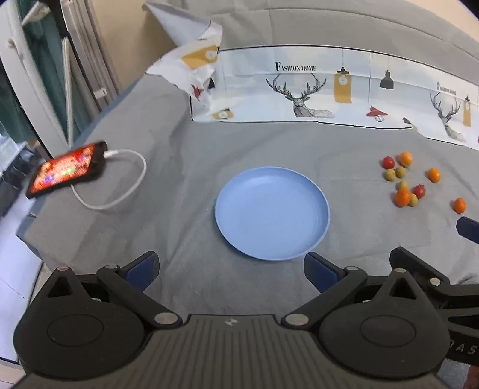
The real width of the blue plate is roughly 198 millimetres.
Between the phone and the blue plate, the one more in the foreground is the phone.
